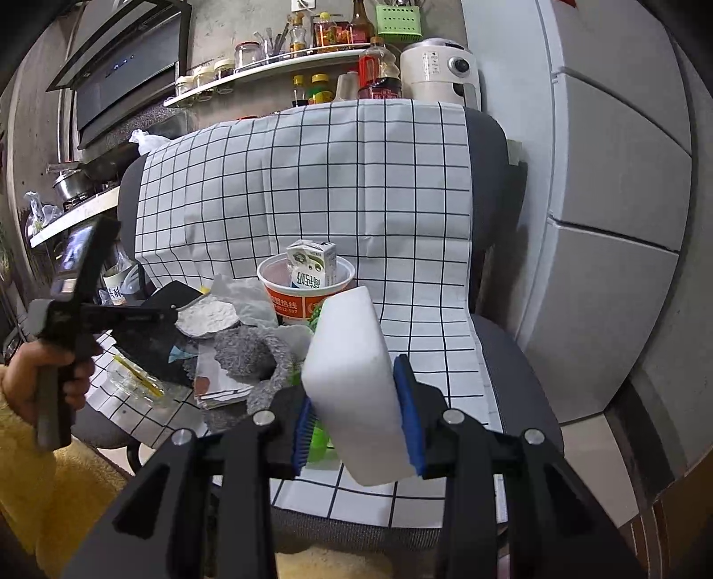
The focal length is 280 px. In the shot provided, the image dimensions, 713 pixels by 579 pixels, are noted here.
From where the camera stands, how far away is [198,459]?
6.0 cm

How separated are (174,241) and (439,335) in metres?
0.495

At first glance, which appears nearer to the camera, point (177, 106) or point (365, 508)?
point (365, 508)

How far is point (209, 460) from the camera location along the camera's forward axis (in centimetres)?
6.2

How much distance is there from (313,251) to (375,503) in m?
0.313

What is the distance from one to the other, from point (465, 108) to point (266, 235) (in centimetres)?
40.3

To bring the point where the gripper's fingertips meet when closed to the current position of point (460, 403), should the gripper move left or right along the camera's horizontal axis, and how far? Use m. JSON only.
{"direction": "right", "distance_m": 0.107}

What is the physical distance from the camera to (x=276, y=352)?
0.211 metres

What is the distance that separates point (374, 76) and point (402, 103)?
0.867 feet

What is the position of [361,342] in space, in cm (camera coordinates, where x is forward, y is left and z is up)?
(10.3, -0.2, -1.6)

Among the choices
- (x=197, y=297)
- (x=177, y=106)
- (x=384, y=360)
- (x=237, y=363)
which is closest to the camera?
(x=384, y=360)

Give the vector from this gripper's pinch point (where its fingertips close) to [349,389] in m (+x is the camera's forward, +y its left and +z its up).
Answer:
(-0.037, 0.003, 0.006)

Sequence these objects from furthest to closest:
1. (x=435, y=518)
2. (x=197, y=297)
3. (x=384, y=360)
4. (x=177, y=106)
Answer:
1. (x=177, y=106)
2. (x=197, y=297)
3. (x=435, y=518)
4. (x=384, y=360)

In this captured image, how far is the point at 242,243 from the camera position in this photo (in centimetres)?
44.3

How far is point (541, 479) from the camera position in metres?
0.046

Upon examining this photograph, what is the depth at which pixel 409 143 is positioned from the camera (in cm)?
37.2

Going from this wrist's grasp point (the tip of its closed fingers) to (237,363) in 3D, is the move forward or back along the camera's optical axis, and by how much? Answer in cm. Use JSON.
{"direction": "forward", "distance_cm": 9.8}

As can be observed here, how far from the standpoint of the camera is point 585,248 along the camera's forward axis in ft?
1.149

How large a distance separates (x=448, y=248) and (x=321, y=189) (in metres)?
0.218

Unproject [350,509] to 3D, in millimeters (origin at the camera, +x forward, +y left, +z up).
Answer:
(169, 4, -162)

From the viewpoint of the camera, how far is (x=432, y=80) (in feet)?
1.619

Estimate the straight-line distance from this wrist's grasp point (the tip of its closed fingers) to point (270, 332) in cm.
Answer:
11.3

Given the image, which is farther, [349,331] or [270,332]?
[270,332]

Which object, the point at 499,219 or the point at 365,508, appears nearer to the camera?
the point at 365,508

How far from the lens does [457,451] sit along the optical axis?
62 millimetres

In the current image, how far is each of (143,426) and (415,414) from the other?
0.293m

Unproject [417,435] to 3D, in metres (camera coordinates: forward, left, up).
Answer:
(0.072, -0.018, -0.039)
